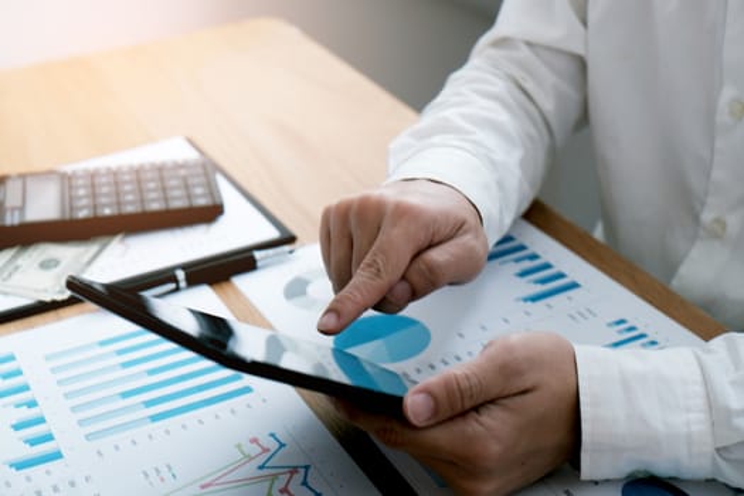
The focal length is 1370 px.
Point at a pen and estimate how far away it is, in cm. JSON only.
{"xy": [220, 269], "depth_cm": 99.7}
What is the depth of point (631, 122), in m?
1.119
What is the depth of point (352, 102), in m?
1.273
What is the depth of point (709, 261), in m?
1.073
